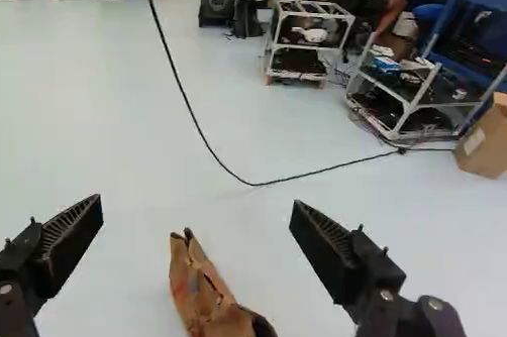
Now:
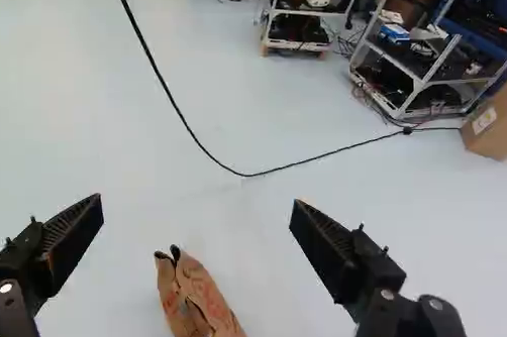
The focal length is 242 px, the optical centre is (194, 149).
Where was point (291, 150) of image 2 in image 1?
[292, 165]
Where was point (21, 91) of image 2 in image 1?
[49, 108]
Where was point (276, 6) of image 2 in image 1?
[277, 41]
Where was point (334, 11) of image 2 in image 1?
[330, 46]
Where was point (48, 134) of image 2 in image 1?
[72, 145]
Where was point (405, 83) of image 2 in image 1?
[396, 107]
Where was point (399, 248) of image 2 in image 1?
[396, 254]
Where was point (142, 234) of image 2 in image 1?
[155, 233]
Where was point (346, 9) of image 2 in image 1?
[340, 44]
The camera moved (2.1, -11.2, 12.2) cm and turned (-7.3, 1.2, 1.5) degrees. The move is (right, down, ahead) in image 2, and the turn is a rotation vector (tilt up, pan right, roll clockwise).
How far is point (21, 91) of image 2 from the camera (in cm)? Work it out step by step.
In image 1: (49, 108)
Lens distortion: small
With the camera's turn undone = (49, 108) rotated by (7.3, -1.2, -1.5) degrees = (36, 79)
Parallax in x = 36 - 21 = 15 px
Pixels from centre = 36 - 194 = -158 px
Depth = (focal length * move right - pixels from centre * move ahead) / parallax = (242 * 2.1 - (-158) * 12.2) / 15 = (508.2 - (-1927.6)) / 15 = 2435.8 / 15 = 162.4 cm
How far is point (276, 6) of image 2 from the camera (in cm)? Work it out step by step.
In image 1: (277, 41)
Lens distortion: small
With the camera's turn undone = (277, 41) rotated by (7.3, -1.2, -1.5) degrees = (273, 0)
Parallax in y = 0 - 6 = -6 px, too small to triangulate
Depth by eye ~ 181.6 cm
